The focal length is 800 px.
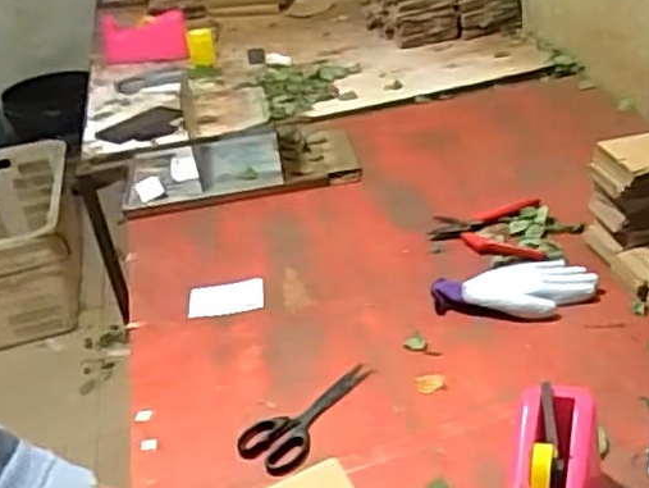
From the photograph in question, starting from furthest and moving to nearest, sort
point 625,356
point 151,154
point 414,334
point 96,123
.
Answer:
point 96,123, point 151,154, point 414,334, point 625,356

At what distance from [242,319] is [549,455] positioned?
1.648ft

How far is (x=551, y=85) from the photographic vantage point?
160.5cm

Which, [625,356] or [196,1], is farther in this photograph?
[196,1]

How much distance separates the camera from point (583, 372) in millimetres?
882

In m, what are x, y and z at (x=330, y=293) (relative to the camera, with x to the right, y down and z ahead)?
(0.012, 0.067, 1.097)

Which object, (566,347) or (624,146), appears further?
(624,146)

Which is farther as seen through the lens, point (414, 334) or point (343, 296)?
point (343, 296)

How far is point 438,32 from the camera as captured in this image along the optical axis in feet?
6.11

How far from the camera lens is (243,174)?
1395mm

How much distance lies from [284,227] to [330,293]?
0.20 metres

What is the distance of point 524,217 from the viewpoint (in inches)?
45.52

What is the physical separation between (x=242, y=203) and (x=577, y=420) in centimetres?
76.5

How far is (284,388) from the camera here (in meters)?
0.93

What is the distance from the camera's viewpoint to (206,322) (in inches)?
42.33

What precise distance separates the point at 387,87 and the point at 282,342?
0.82 m

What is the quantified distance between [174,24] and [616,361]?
140.6 cm

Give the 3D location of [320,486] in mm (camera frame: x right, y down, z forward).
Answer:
(-1, 231, 781)

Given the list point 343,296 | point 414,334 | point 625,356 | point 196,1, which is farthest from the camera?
point 196,1

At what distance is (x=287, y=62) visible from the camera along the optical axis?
1.80m

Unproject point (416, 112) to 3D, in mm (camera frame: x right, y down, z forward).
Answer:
(183, -259, 1557)

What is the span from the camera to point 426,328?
99.3 cm

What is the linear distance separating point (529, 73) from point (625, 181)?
740 millimetres
